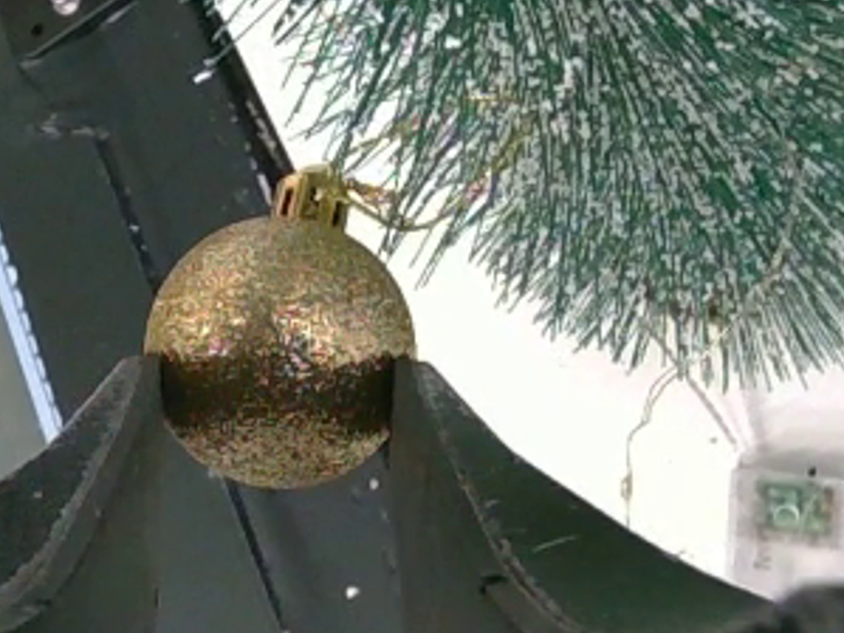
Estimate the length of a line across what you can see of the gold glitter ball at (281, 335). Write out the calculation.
Actual size: about 3.7 cm
Opposite edges: (235, 479), (317, 224)
Apparent size = sqrt((317 - 235)^2 + (479 - 224)^2) = 268 px
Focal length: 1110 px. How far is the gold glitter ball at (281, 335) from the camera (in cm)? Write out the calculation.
Depth = focal length * actual size / apparent size = 1110 * 3.7 / 268 = 15.3 cm
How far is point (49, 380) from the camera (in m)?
0.455
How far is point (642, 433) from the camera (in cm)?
36.1
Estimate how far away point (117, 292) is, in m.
0.449
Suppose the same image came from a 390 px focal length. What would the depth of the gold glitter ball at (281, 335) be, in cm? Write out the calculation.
Depth = focal length * actual size / apparent size = 390 * 3.7 / 268 = 5.4 cm
